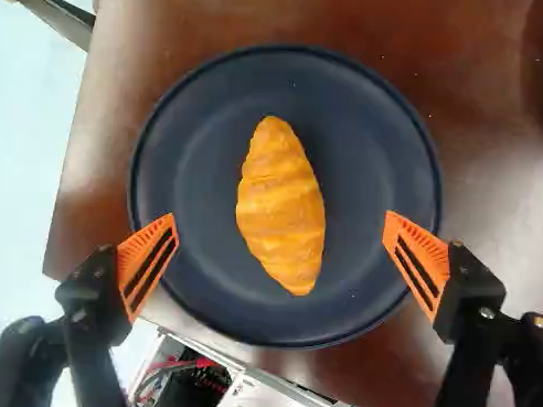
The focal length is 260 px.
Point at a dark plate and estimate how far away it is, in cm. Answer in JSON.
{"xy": [369, 158], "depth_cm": 21.0}
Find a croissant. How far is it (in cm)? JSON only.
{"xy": [283, 206], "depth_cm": 18.2}
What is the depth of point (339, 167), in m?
0.215
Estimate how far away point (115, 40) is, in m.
0.220
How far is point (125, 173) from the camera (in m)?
0.239
